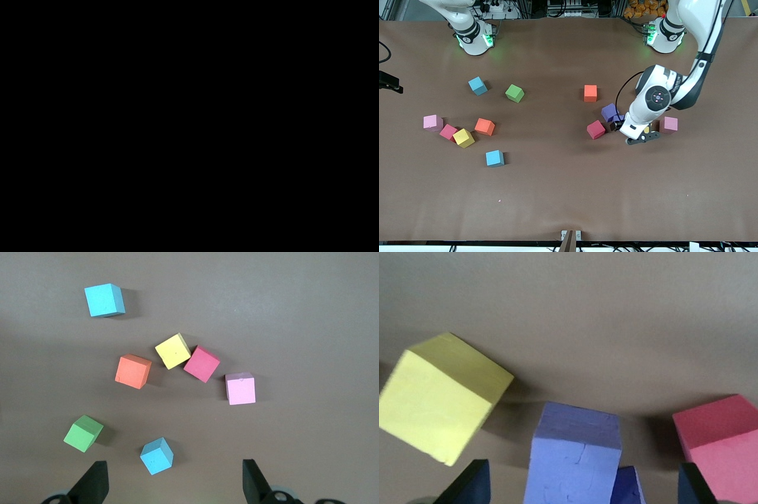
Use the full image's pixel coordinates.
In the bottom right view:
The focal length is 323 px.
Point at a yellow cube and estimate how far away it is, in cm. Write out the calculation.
Location: (438, 397)
Edge pixels: (407, 442), (471, 346)
Size in pixels = √((471 - 407)² + (442 - 346)²) = 115 px
Actual size ≈ 8.1 cm
Depth = focal length × actual size / size in pixels = 323 × 8.1 / 115 = 22.8 cm
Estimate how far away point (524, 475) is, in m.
0.293
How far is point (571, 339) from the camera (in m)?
0.261
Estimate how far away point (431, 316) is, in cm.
25.5
